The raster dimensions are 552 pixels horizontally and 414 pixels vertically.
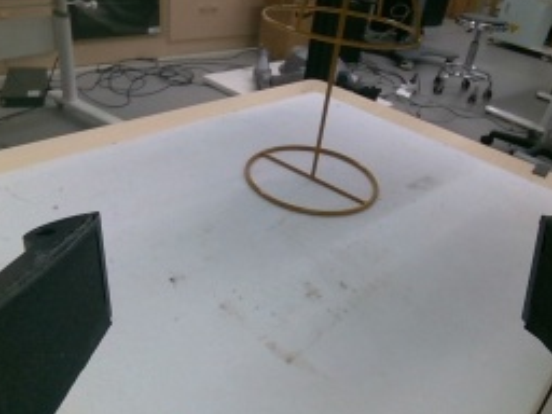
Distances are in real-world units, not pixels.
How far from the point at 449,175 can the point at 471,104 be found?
2.764 meters

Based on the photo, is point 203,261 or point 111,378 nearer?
point 111,378

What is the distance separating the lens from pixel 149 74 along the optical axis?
2.745m

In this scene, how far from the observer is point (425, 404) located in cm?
31.9

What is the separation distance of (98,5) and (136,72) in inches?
16.09

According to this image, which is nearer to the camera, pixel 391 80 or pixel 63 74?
pixel 63 74

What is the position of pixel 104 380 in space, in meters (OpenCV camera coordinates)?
(-0.112, 0.113, 0.302)

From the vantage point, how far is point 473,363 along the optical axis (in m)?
0.355

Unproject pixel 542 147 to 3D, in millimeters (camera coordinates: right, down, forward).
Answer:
(1379, -307, 2434)

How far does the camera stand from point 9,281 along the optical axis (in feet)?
0.202

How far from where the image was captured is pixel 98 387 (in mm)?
298

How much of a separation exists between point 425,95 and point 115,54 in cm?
200.3

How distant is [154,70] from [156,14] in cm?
37.4

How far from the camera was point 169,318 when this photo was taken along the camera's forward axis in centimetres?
35.5

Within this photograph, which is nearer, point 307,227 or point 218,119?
point 307,227

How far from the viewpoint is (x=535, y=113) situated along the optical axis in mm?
3050

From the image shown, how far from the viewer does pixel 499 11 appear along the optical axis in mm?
4357

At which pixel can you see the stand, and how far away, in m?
[309, 180], 0.565 m
